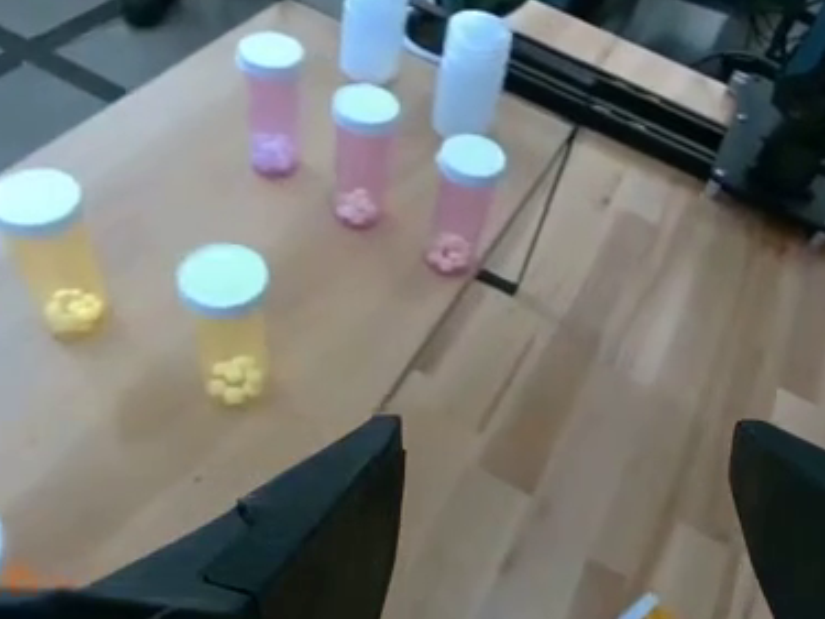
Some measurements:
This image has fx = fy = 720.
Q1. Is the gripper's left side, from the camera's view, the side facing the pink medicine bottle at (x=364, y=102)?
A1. yes

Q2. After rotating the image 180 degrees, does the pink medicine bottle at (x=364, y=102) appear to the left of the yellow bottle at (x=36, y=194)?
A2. yes

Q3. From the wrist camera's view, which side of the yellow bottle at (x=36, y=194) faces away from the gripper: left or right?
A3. left

